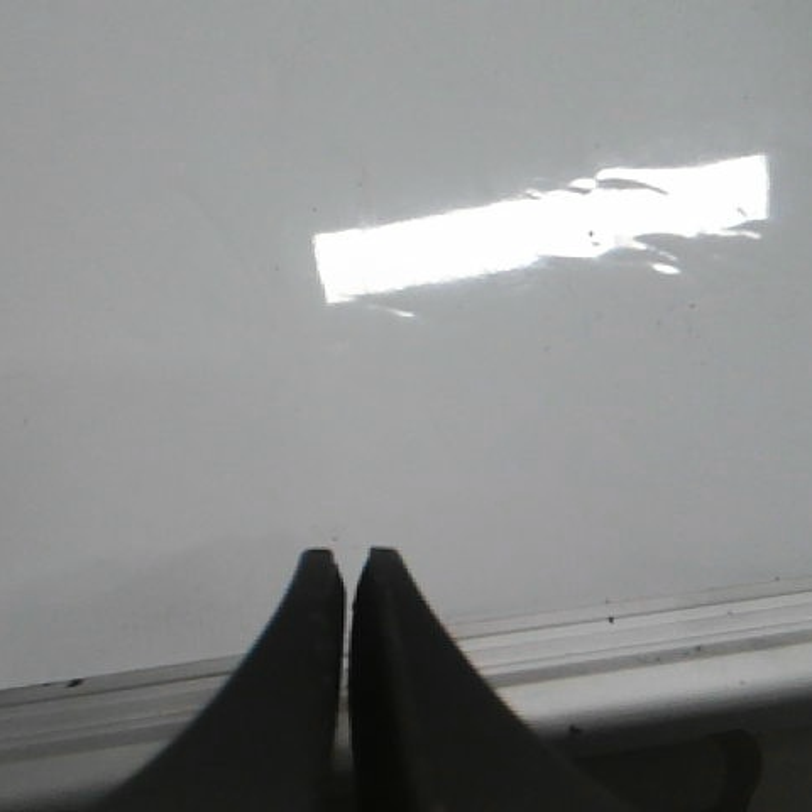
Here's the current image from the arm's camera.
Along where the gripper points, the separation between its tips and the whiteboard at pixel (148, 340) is 5.8 centimetres.
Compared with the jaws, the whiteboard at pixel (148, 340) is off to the left.
